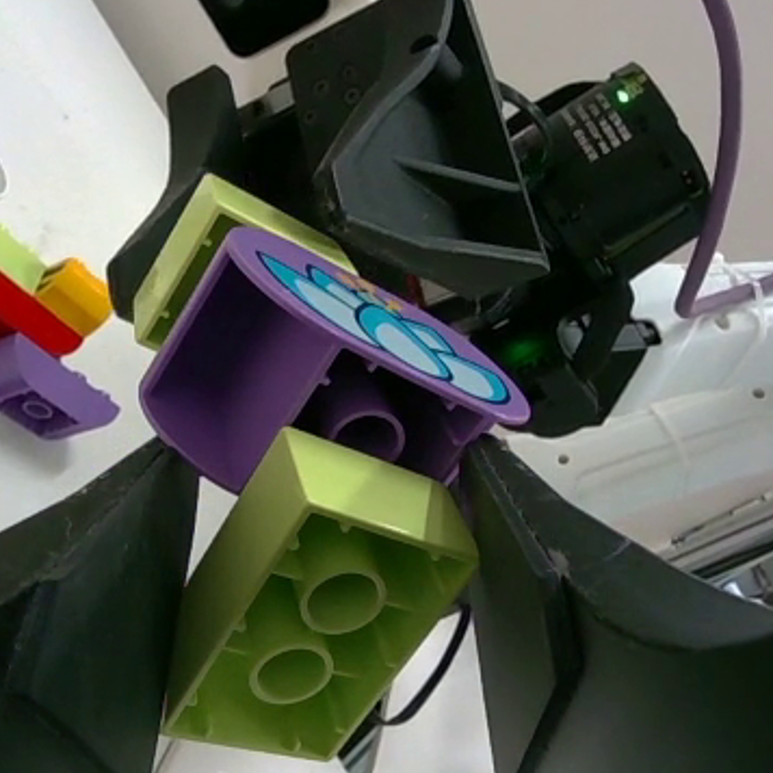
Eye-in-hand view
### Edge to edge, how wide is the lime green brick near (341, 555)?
About 3.5 cm

